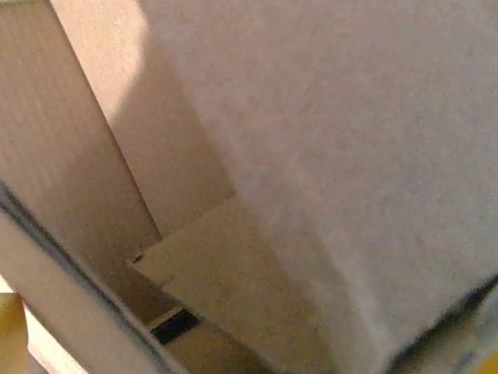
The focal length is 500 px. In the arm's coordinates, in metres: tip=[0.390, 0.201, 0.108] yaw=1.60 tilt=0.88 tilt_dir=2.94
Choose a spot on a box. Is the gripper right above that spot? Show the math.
Box: at (401, 192)
Going straight down, the gripper lands at: (105, 330)
Gap right in the picture ≈ 0.014 m
Gap up in the picture ≈ 0.013 m
Picture right, in the arm's axes = (cos(yaw), sin(yaw)) = (cos(1.60), sin(1.60)) = (-0.029, 1.000)
Picture up, in the arm's axes = (-sin(yaw), cos(yaw)) = (-1.000, -0.029)
Move = gap right * picture right + gap up * picture up = 0.014 * (-0.029, 1.000) + 0.013 * (-1.000, -0.029) = (-0.013, 0.014) m
Target = tip + move = (0.390, 0.201) + (-0.013, 0.014) = (0.377, 0.215) m
Distance to move = sqrt((-0.013)^2 + 0.014^2) = 0.019 m
Lined up (within 0.02 m)? 0.019 < 0.02, so yes
